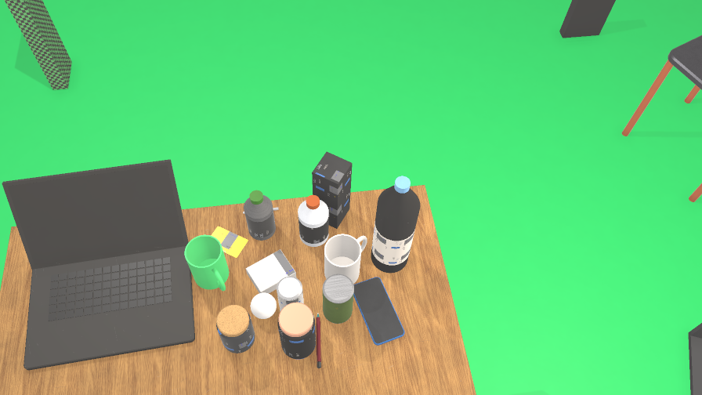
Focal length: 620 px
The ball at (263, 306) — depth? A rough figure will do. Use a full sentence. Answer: The ball at (263, 306) is at a depth of 4 feet.
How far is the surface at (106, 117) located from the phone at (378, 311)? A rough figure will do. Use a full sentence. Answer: The segment joining the surface at (106, 117) and the phone at (378, 311) has a length of 6 feet.
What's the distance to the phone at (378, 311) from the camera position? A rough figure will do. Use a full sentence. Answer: The camera sees the phone at (378, 311) at a depth of 5 feet.
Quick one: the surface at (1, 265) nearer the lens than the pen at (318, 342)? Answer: no
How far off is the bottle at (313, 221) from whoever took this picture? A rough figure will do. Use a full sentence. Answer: The camera sees the bottle at (313, 221) at a depth of 5 feet.
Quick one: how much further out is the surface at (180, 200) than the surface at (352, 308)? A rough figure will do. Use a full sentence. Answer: How much farther the surface at (180, 200) is than the surface at (352, 308) from the camera: 3 feet.
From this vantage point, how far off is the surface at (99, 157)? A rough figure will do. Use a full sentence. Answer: Measured from the camera, the surface at (99, 157) is 8 feet away.
